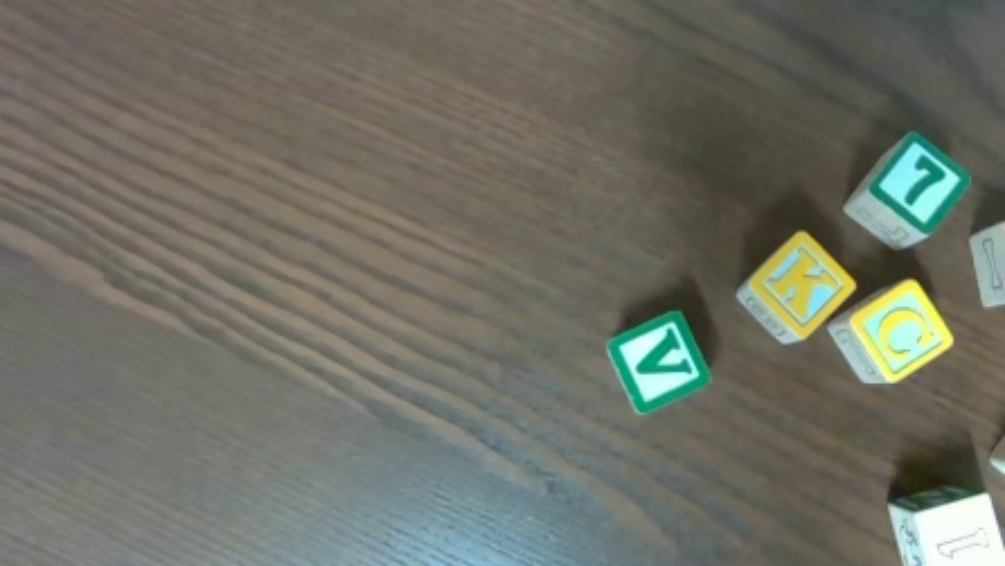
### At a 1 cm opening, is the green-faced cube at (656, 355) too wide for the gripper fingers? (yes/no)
yes

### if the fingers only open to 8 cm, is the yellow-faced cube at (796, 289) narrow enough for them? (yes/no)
yes

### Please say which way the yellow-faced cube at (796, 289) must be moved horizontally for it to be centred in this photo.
left

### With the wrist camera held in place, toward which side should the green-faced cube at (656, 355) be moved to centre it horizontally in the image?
left

